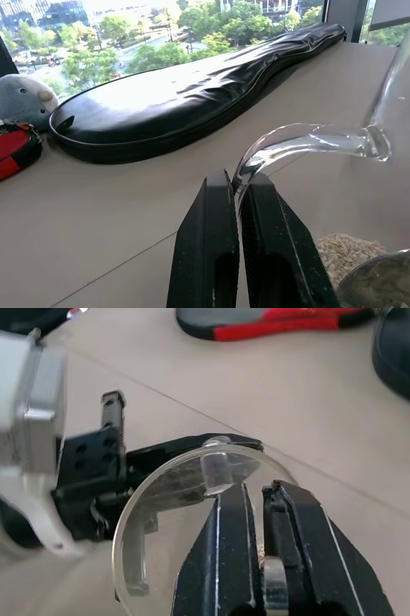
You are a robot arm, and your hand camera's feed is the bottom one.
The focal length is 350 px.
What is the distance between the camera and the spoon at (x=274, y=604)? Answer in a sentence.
In this image, the depth of the spoon at (x=274, y=604) is roughly 5.7 cm.
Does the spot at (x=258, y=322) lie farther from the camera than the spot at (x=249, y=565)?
Yep.
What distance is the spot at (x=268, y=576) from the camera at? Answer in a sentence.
The camera is separated from the spot at (x=268, y=576) by 6.0 cm.
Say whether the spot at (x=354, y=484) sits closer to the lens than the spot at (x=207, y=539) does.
Nope.
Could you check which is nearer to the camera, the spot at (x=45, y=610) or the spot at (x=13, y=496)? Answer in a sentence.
Of the spot at (x=45, y=610) and the spot at (x=13, y=496), the one in front from the camera's view is the spot at (x=13, y=496).
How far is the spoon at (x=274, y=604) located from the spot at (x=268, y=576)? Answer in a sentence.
A string stretched from the spoon at (x=274, y=604) to the spot at (x=268, y=576) would measure 0.5 cm.
